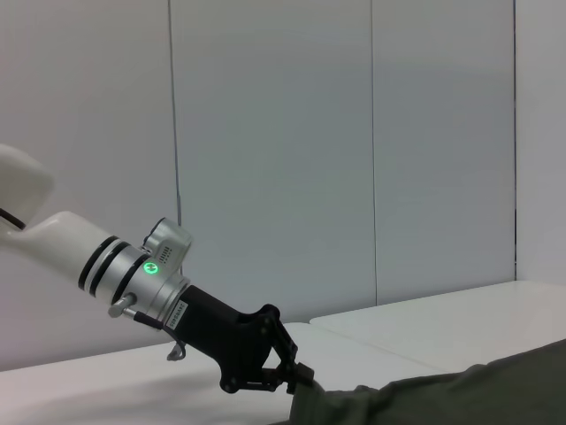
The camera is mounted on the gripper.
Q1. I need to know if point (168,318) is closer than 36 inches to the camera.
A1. yes

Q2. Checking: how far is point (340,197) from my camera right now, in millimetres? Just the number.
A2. 1024

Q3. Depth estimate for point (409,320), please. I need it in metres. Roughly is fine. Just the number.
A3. 0.94

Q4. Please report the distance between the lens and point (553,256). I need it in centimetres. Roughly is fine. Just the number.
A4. 120

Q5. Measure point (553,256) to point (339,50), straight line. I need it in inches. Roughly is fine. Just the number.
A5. 26

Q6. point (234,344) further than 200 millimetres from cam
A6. yes

